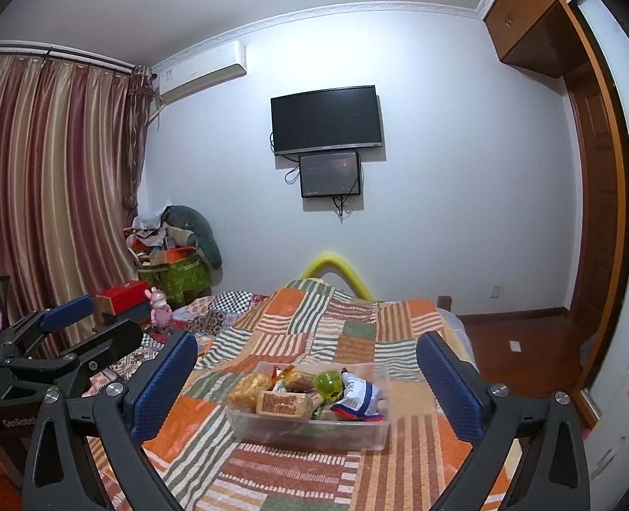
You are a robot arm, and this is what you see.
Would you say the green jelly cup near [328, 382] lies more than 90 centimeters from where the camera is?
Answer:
no
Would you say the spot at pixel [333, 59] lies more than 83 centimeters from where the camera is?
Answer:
yes
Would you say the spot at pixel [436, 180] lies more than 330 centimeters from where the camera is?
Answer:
no
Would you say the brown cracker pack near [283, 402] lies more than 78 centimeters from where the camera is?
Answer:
no
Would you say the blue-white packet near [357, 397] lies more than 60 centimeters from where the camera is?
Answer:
no
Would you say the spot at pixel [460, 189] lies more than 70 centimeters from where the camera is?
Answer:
yes
